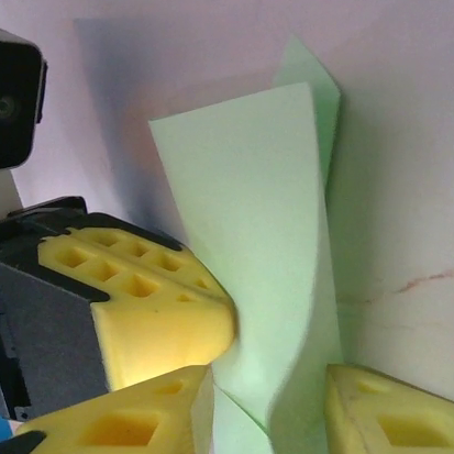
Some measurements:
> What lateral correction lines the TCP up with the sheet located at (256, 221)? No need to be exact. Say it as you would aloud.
Left: three millimetres
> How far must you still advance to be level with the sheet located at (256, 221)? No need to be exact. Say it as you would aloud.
Twenty-six millimetres
